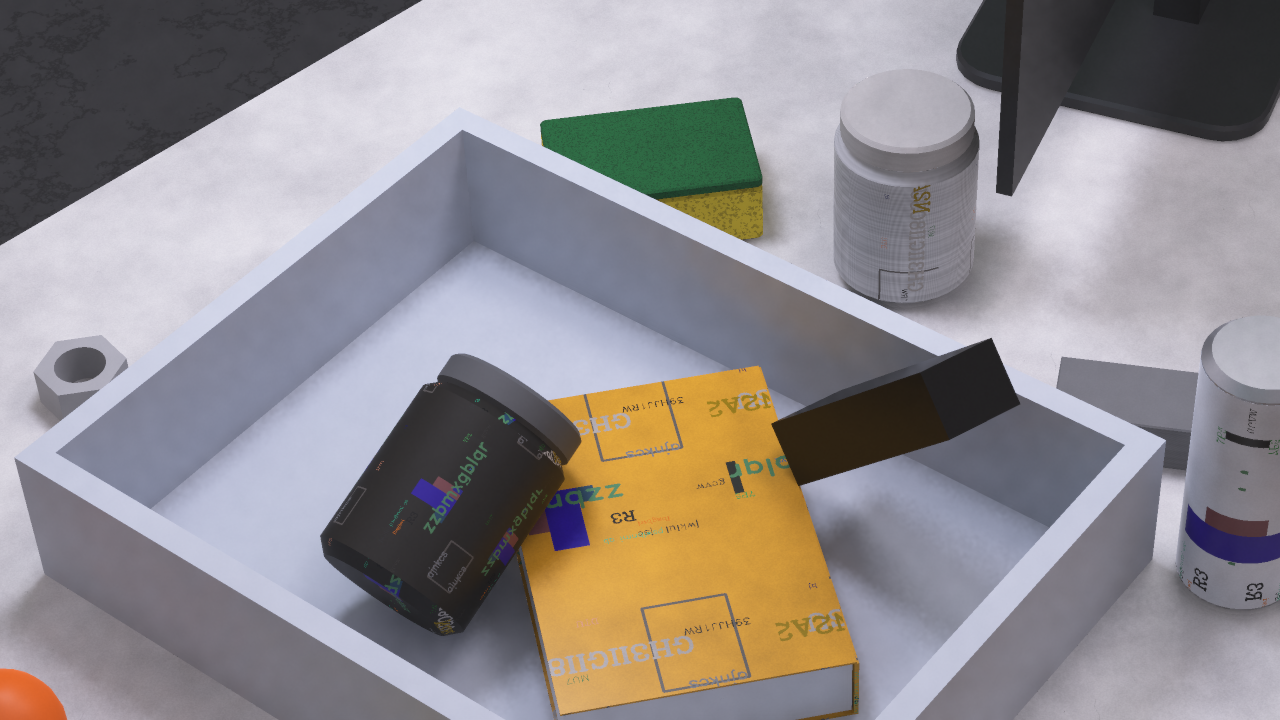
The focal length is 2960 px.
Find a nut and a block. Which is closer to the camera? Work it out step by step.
Nut: pixel (76, 367), depth ~ 143.3 cm
Block: pixel (896, 413), depth ~ 124.1 cm
Depths: 124.1 < 143.3
Answer: block
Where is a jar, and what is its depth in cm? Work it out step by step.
Location: (451, 494)
Edges: (380, 601), (524, 384)
Span in the image = sqrt((524 - 380)**2 + (601 - 384)**2) = 260 px
True span ~ 11.3 cm
Distance = focal length * true span / span in the image = 2960 * 11.3 / 260 = 128.6 cm
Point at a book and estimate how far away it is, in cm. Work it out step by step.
Location: (684, 565)
Edges: (524, 586), (817, 538)
Span in the image = sqrt((817 - 524)**2 + (586 - 538)**2) = 297 px
True span ~ 12.9 cm
Distance = focal length * true span / span in the image = 2960 * 12.9 / 297 = 128.6 cm
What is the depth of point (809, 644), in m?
1.248
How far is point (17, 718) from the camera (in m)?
1.216
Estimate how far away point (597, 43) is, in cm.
161.9
